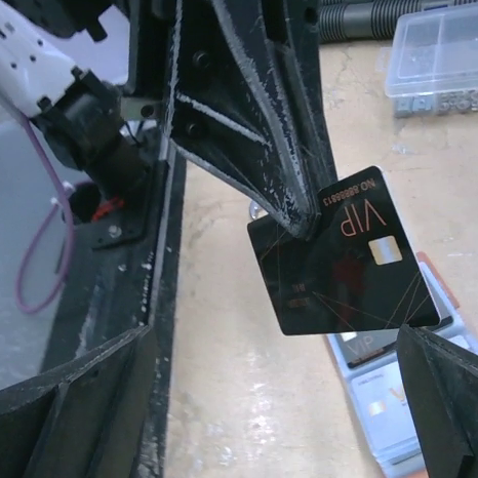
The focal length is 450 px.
Which image half, right or left, should the arm drop a lid in so it is on the other side from the black card @ <346, 285>?
1: right 2: left
-> 2
Suppose another picture is butted against this photo's left edge. Is the black card @ <346, 285> nearer that shared border than the opposite edge?
1: yes 2: no
-> 2
